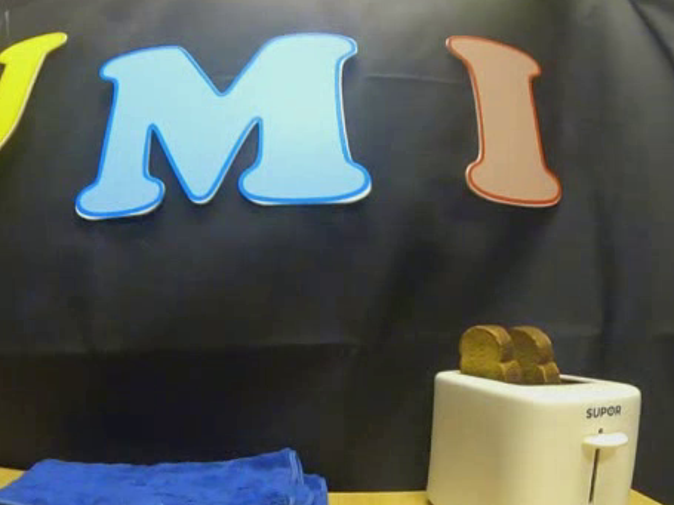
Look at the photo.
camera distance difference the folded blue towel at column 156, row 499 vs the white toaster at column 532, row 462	7.6 cm
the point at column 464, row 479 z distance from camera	37.3 cm
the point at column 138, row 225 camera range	53.1 cm
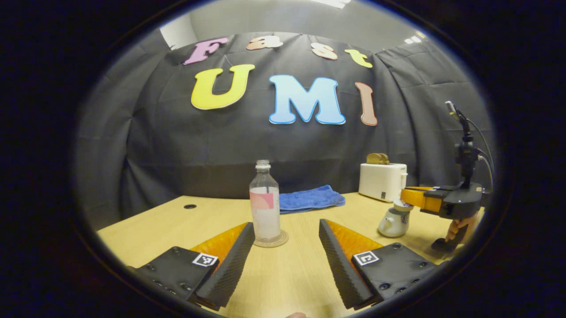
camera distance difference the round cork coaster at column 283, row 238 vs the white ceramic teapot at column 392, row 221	8.5 cm
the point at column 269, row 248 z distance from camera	26.1 cm
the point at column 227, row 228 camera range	35.0 cm
